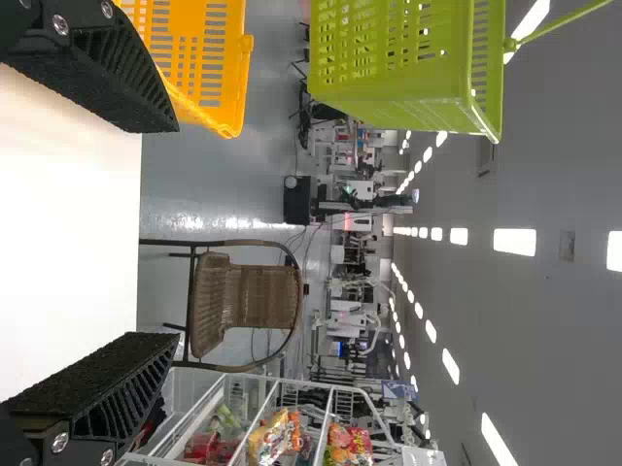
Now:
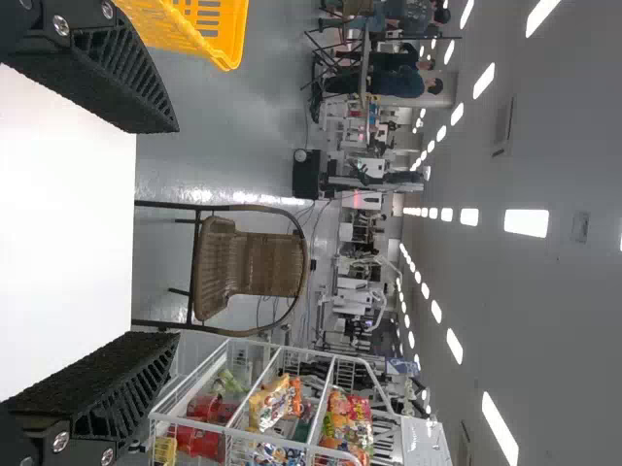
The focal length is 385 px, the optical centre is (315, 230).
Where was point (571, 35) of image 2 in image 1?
[546, 62]
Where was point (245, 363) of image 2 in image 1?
[241, 394]
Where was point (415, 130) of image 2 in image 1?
[401, 151]
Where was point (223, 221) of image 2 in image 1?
[217, 256]
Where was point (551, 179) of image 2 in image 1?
[536, 198]
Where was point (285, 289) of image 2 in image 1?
[280, 321]
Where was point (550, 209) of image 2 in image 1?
[537, 228]
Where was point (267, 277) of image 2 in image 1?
[263, 309]
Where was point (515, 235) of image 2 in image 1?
[505, 254]
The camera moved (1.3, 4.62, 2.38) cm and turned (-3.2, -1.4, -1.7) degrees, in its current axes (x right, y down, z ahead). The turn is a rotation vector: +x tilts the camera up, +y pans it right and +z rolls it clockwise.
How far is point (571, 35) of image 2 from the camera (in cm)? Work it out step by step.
Match in image 1: (546, 62)
Lens distortion: small
Corrected for the turn = (546, 62) rotated by (3.2, 1.4, 1.7) degrees = (571, 40)
Disparity in y = 40 - 35 = 5 px, too small to triangulate
Estimated depth: about 355.1 cm
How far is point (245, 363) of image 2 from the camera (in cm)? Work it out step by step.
Match in image 1: (241, 394)
Lens distortion: small
Corrected for the turn = (241, 394) rotated by (3.2, 1.4, 1.7) degrees = (248, 366)
Disparity in x = 248 - 245 = 3 px, too small to triangulate
Estimated depth: about 323.5 cm
